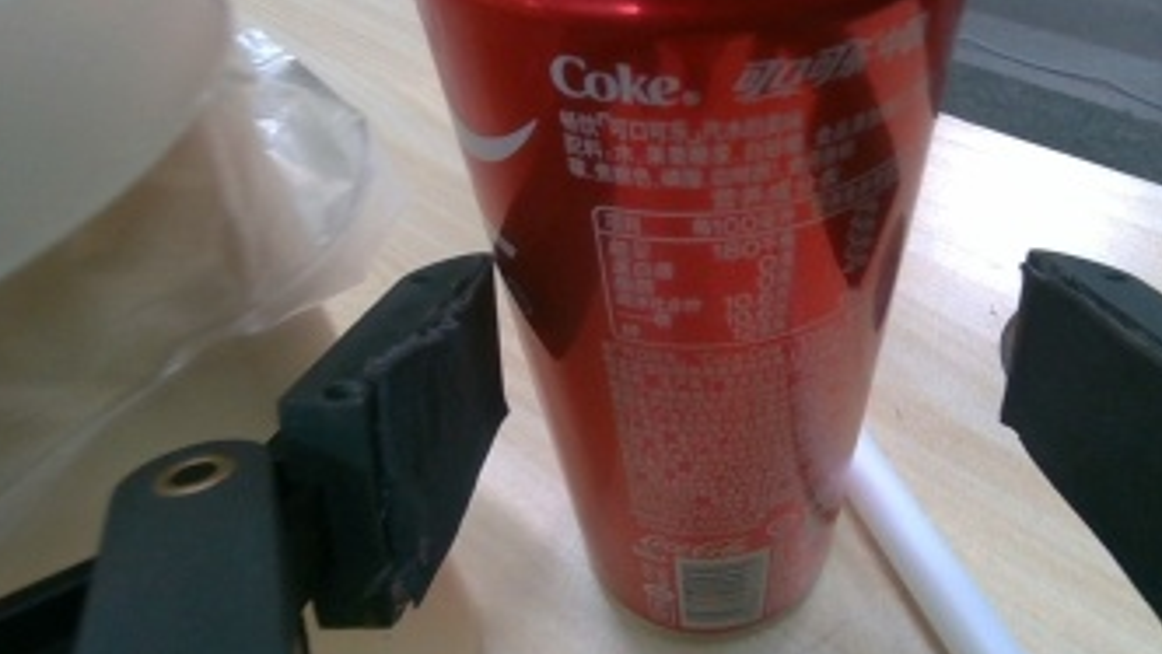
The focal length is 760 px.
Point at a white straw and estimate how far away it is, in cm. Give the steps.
Position in the image: (960, 617)
Endpoints: (900, 576), (946, 544)
Apparent span = sqrt((946 - 900)^2 + (576 - 544)^2) = 56 px
True span ≈ 1.2 cm
Depth = focal length * true span / apparent span = 760 * 1.2 / 56 = 16.3 cm
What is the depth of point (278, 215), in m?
0.072
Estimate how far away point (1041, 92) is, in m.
1.358
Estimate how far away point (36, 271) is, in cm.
4.9
